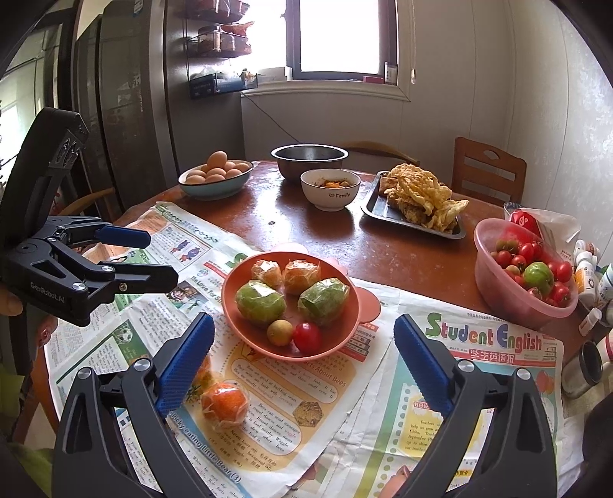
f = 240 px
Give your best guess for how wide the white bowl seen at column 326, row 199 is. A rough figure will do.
roughly 10cm
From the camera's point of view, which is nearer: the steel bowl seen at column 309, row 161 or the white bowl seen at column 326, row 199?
the white bowl
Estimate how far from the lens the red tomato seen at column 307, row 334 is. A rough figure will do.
roughly 20cm
